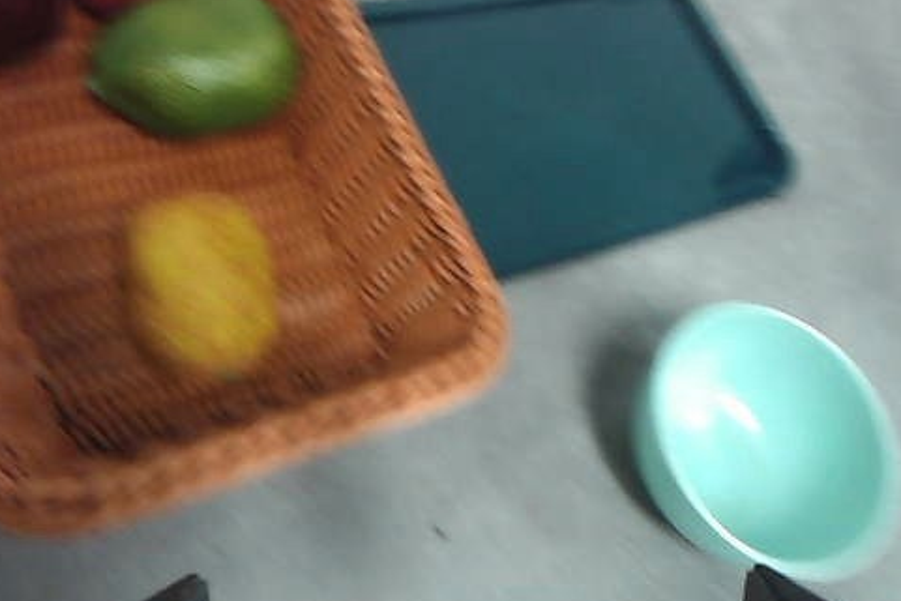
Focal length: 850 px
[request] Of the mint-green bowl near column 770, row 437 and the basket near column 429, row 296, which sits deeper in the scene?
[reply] mint-green bowl
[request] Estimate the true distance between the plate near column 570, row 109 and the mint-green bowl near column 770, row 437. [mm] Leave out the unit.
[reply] 206
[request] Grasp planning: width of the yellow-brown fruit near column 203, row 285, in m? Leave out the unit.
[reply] 0.050
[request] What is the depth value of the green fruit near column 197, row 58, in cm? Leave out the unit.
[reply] 33.0
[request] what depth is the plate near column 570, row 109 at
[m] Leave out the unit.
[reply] 0.467
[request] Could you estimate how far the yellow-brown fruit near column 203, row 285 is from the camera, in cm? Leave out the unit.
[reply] 30.1
